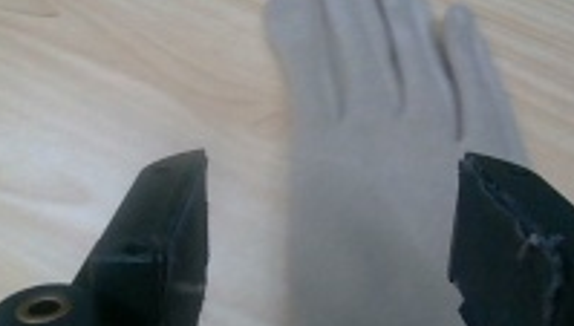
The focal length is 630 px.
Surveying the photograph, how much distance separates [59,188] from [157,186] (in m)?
0.131

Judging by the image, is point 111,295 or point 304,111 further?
point 304,111

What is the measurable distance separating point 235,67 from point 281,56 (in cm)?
1.9

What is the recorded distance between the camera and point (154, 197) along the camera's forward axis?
8.8 centimetres

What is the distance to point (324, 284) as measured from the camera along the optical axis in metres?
0.181

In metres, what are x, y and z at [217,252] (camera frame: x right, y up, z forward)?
(-0.022, -0.029, 0.200)

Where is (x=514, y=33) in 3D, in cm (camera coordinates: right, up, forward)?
(9.5, 5.4, 26.4)

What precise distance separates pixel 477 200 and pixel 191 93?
16.2 cm

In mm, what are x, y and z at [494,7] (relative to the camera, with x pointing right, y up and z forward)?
(89, 67, 273)

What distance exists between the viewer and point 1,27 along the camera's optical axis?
0.252m

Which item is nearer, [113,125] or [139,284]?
[139,284]

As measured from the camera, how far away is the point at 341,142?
0.204 meters

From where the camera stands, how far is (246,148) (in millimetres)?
224

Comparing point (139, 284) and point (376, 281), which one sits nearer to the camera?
point (139, 284)

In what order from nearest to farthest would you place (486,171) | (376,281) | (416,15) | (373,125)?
(486,171), (376,281), (373,125), (416,15)

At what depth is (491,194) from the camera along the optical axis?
8.9cm

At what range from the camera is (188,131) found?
0.227 metres

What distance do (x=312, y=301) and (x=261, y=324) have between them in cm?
1.9

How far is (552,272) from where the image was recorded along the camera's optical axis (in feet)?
0.238

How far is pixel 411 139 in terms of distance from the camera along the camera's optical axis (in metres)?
0.204

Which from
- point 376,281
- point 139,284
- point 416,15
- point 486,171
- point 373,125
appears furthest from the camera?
point 416,15

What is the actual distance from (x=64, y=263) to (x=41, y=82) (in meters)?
0.079

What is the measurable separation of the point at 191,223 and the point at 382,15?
177 mm
